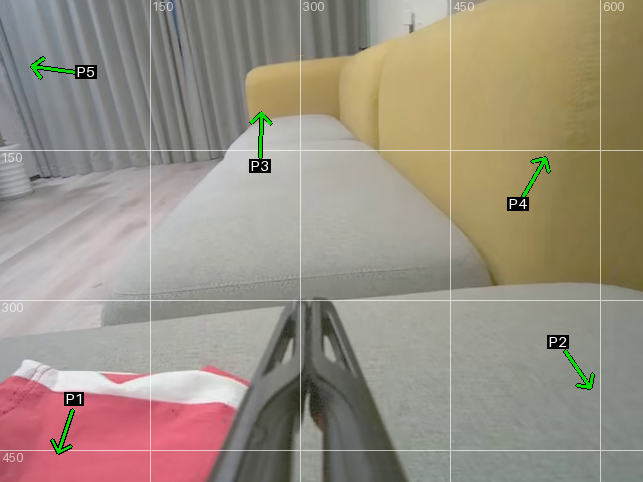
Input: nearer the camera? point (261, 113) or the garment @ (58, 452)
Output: The garment @ (58, 452) is closer to the camera.
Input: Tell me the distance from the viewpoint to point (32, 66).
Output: 318.5 centimetres.
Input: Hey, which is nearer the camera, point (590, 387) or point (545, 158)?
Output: Point (590, 387).
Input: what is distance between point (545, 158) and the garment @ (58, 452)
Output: Estimated: 53.8 centimetres.
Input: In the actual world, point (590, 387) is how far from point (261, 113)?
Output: The distance is about 261.2 centimetres.
